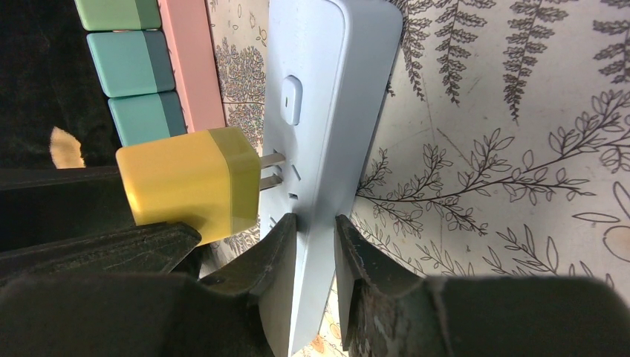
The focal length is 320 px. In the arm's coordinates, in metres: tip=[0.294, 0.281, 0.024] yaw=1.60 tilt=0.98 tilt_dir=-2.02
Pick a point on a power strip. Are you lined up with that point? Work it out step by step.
Power strip: pixel (333, 36)
Where the gripper would land, going straight down: (316, 221)
Gap right in the image: about 0.020 m
Gap up in the image: about 0.079 m
Image right, in the arm's axes = (cos(yaw), sin(yaw)) = (cos(1.60), sin(1.60)) = (-0.029, 1.000)
Image up, in the arm's axes = (-sin(yaw), cos(yaw)) = (-1.000, -0.029)
Move = gap right * image right + gap up * image up = 0.020 * (-0.029, 1.000) + 0.079 * (-1.000, -0.029) = (-0.080, 0.018) m
Target = tip + move = (0.294, 0.281) + (-0.080, 0.018) = (0.214, 0.299) m
Distance to move = sqrt((-0.080)^2 + 0.018^2) = 0.082 m
Lined up (within 0.02 m)? 0.082 >= 0.02, so no
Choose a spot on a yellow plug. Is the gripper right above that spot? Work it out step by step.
Yellow plug: pixel (191, 172)
Where the gripper would land, going straight down: (316, 221)
Gap right in the image: about -0.002 m
Gap up in the image: about 0.039 m
Image right, in the arm's axes = (cos(yaw), sin(yaw)) = (cos(1.60), sin(1.60)) = (-0.029, 1.000)
Image up, in the arm's axes = (-sin(yaw), cos(yaw)) = (-1.000, -0.029)
Move = gap right * image right + gap up * image up = -0.002 * (-0.029, 1.000) + 0.039 * (-1.000, -0.029) = (-0.039, -0.003) m
Target = tip + move = (0.294, 0.281) + (-0.039, -0.003) = (0.255, 0.278) m
Distance to move = sqrt((-0.039)^2 + (-0.003)^2) = 0.039 m
Lined up (within 0.02 m)? 0.039 >= 0.02, so no
